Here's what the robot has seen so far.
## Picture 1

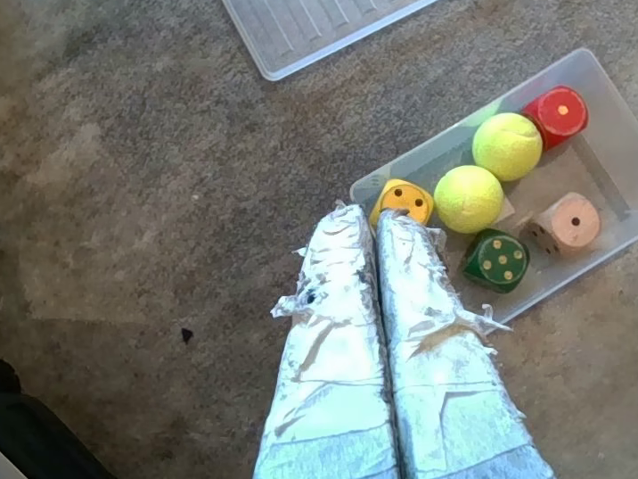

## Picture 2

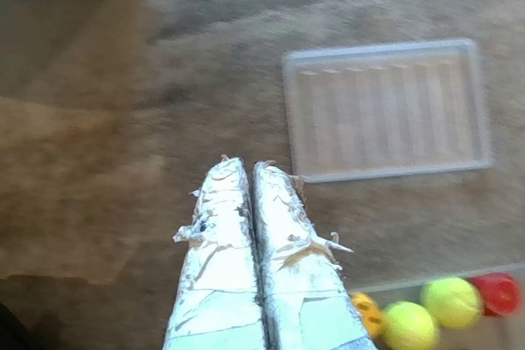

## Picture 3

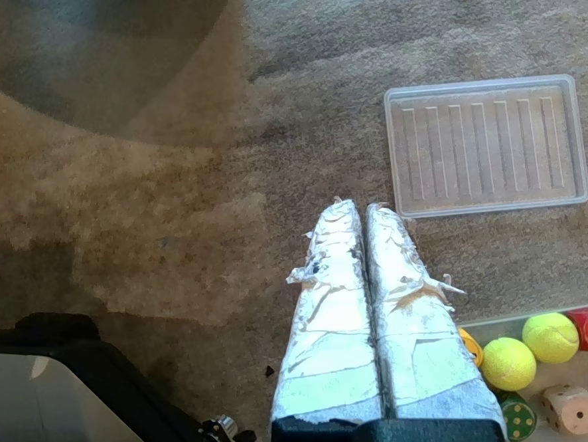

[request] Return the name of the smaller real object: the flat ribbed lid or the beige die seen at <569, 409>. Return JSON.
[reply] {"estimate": "beige die"}
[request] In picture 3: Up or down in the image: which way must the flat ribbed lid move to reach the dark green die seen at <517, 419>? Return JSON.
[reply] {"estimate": "down"}
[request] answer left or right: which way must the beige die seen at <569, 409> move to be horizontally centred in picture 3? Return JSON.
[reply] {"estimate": "left"}
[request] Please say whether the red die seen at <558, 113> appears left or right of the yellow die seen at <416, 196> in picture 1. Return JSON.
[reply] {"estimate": "right"}
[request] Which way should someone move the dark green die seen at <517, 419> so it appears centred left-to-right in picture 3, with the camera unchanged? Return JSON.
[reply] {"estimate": "left"}
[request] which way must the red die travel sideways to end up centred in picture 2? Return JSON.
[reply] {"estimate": "left"}
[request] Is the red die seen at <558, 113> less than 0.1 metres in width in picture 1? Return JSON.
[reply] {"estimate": true}
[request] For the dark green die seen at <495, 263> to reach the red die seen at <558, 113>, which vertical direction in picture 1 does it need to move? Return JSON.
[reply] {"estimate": "up"}
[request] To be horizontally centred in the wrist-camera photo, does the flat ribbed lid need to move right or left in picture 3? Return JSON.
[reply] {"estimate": "left"}
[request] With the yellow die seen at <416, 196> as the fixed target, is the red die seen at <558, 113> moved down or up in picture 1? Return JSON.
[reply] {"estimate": "down"}
